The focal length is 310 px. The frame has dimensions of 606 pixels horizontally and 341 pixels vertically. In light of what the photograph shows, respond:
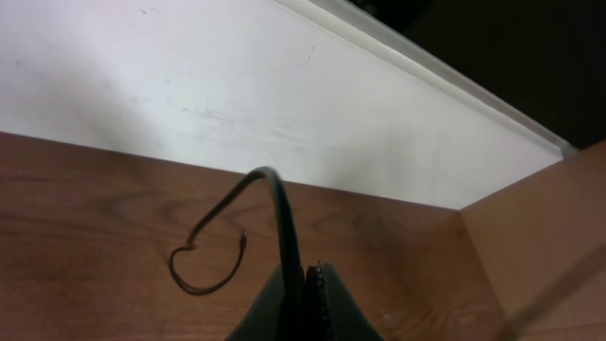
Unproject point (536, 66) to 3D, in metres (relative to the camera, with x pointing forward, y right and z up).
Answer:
(0.714, 0.542, 0.244)

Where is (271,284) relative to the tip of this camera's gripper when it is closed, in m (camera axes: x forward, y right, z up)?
(-0.018, -0.008, 0.005)

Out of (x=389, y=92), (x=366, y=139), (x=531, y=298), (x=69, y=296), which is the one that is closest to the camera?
(x=69, y=296)

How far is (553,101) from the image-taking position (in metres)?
0.71

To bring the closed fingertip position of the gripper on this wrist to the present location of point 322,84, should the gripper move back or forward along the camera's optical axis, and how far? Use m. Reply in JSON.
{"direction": "forward", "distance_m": 0.377}

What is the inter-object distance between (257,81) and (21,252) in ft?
1.23

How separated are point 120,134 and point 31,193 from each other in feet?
0.46

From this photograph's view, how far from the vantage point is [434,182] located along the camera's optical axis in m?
0.86

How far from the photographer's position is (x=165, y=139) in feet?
1.69

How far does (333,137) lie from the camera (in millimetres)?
594

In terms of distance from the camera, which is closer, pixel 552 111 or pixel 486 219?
pixel 552 111

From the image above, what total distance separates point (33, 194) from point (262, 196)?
367 millimetres

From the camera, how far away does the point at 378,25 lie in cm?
43.5

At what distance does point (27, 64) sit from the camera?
1.184ft

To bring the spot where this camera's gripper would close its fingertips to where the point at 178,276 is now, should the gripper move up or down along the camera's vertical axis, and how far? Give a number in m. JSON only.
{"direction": "down", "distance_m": 0.129}

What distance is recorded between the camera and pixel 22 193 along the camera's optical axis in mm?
417

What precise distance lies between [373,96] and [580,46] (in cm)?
52.1

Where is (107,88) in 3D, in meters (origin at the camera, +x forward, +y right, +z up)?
(0.409, -0.265, 0.111)

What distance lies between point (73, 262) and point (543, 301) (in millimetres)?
1135

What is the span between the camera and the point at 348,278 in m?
0.67

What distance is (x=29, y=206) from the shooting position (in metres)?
0.41

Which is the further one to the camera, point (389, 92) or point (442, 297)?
point (442, 297)

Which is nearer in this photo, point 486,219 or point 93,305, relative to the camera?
point 93,305

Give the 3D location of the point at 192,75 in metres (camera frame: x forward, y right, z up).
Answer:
(0.416, -0.153, 0.130)

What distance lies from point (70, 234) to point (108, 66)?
23.7 cm

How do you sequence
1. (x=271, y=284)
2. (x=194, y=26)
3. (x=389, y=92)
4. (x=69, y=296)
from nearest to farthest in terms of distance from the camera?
(x=271, y=284), (x=194, y=26), (x=69, y=296), (x=389, y=92)

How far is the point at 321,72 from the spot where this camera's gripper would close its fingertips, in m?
0.40
